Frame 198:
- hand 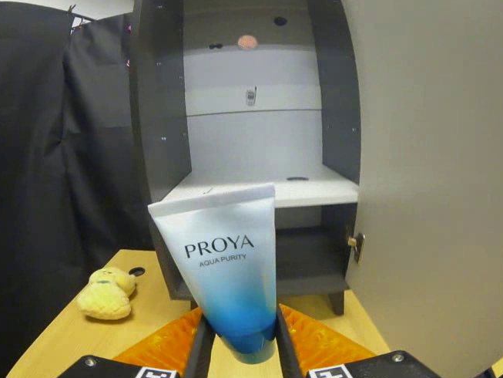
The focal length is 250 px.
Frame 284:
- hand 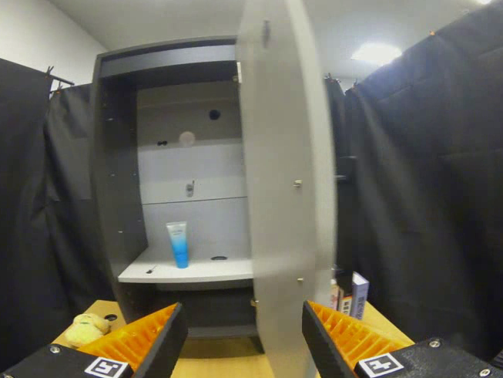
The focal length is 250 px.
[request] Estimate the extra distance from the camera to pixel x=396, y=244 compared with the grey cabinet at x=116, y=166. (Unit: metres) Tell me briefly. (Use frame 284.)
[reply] Just about 0.330m.
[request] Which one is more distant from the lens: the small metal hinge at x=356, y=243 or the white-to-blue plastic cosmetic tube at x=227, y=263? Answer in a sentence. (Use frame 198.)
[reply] The more distant is the small metal hinge.
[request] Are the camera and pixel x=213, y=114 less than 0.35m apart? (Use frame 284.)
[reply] No.
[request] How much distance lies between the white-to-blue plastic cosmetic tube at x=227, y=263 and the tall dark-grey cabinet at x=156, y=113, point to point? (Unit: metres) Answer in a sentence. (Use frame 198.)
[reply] I get 0.385m.
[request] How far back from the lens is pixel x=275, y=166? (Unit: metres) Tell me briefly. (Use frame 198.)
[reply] Around 0.643m.
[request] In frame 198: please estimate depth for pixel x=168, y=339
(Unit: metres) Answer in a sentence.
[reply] It's about 0.093m away.
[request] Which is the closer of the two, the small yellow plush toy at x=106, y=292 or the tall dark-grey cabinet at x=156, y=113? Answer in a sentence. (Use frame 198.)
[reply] The tall dark-grey cabinet is the nearer one.
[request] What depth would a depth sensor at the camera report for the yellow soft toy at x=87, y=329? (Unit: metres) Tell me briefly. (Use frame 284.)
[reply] About 0.508m from the camera.
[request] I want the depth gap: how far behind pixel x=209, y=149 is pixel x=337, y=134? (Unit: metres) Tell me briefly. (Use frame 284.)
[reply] Estimated 0.467m.
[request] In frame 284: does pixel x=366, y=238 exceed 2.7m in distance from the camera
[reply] No.
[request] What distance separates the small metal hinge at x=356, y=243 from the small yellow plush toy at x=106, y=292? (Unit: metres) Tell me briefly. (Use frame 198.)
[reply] Around 0.551m, point to point.
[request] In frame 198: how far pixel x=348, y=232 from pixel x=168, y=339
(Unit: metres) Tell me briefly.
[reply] Approximately 0.424m.
